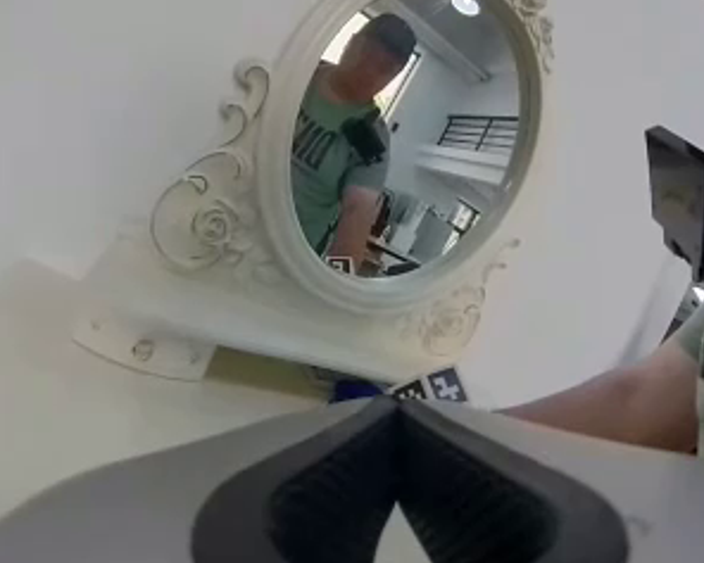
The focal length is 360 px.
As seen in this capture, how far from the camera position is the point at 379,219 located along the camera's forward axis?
2.051 feet

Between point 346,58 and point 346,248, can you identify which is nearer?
point 346,58

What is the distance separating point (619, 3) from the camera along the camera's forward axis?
560mm

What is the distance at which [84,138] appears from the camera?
42.0 cm

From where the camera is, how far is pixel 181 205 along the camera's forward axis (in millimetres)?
475

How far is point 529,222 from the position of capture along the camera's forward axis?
70.2cm

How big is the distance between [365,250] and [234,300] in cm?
23.7

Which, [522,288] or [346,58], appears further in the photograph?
[522,288]

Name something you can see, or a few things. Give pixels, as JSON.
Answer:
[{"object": "mirror", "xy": [407, 138]}]

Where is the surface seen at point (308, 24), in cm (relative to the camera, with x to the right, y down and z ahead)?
(-7.1, -35.6, 42.4)

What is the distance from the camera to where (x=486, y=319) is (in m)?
0.772

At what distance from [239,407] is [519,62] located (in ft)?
2.563

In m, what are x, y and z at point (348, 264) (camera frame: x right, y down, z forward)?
(-0.007, -0.029, 0.635)

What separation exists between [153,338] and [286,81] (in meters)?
0.376

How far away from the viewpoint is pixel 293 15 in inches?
16.88

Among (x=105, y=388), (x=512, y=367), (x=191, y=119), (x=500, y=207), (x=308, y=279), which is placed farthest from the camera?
(x=512, y=367)

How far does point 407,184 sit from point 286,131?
24.5 centimetres

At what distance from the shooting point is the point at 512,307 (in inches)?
31.22
